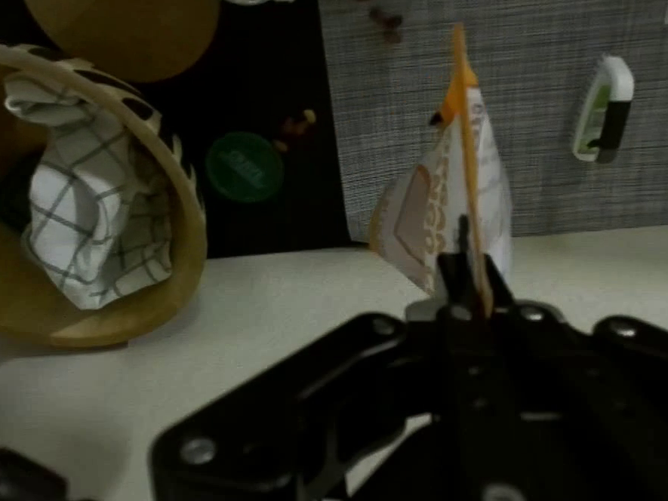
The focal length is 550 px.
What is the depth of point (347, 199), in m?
0.636
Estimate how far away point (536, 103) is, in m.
0.571
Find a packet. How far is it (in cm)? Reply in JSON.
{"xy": [430, 210], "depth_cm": 18.1}
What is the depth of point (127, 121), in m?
0.426
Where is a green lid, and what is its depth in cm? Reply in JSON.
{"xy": [244, 167], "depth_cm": 61.6}
